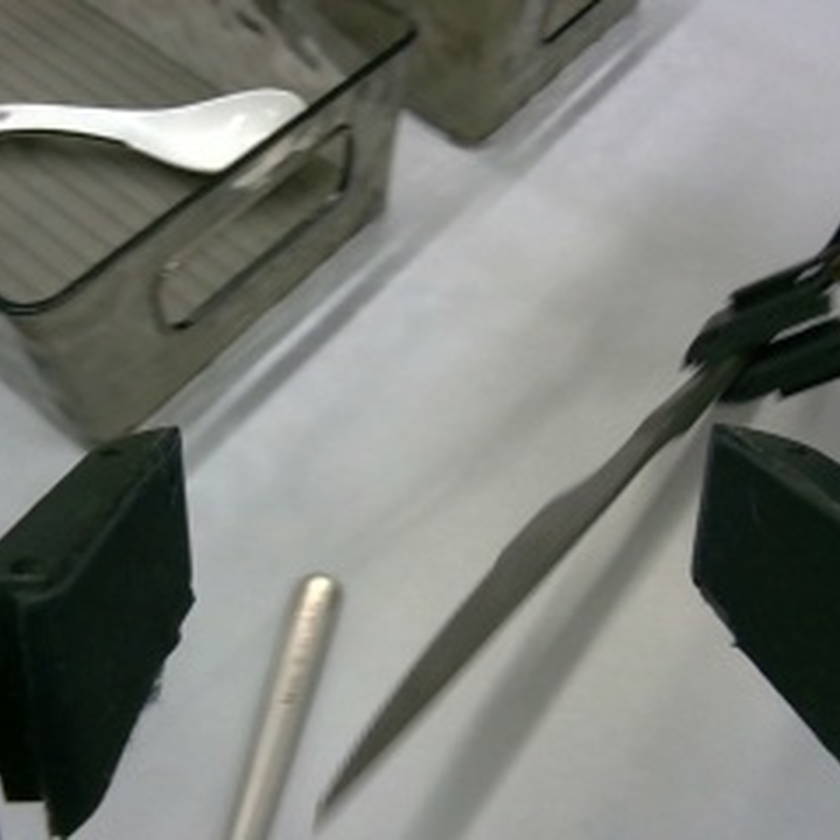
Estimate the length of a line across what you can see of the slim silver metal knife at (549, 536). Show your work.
Physical size ≈ 15.0 cm
Opposite edges: (351, 750), (707, 368)
Size in pixels = sqrt((707 - 351)^2 + (750 - 368)^2) = 522 px
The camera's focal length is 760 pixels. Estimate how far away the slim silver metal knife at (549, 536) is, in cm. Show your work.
Depth = focal length * physical size / size in pixels = 760 * 15.0 / 522 = 21.8 cm
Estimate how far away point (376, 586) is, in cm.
22.7
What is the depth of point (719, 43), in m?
0.372
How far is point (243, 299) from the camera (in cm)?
24.5
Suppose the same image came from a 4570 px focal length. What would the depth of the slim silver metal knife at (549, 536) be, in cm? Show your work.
Depth = focal length * physical size / size in pixels = 4570 * 15.0 / 522 = 131.3 cm
